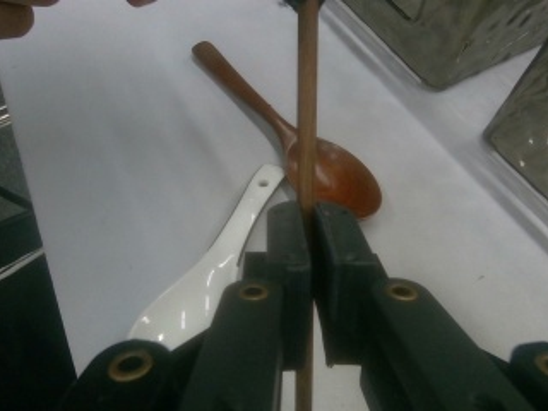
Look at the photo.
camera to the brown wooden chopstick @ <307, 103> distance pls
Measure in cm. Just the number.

9.4

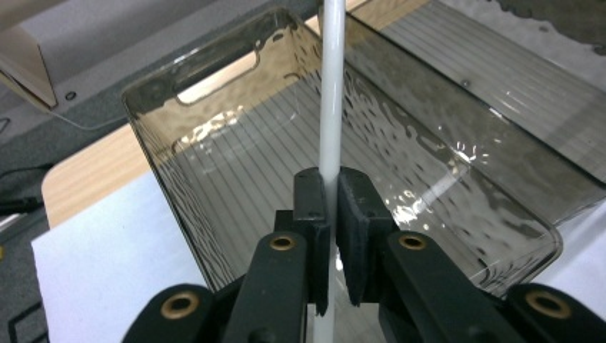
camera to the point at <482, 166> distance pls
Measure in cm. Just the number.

21.8

